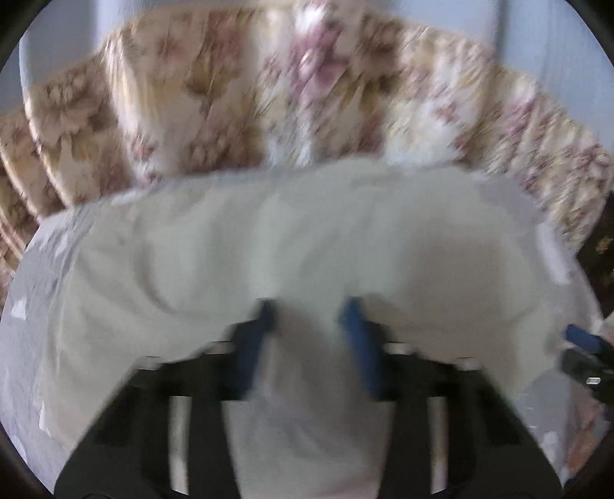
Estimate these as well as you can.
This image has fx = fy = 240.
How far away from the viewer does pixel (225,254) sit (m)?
Approximately 0.157m.
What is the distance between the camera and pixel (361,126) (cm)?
About 37.4cm from the camera.
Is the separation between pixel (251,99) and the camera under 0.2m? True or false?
False
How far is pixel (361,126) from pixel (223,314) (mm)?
My estimate is 378mm.
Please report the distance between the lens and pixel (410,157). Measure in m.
It's 0.402m away.
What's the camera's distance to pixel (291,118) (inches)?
I'd say 12.8in.
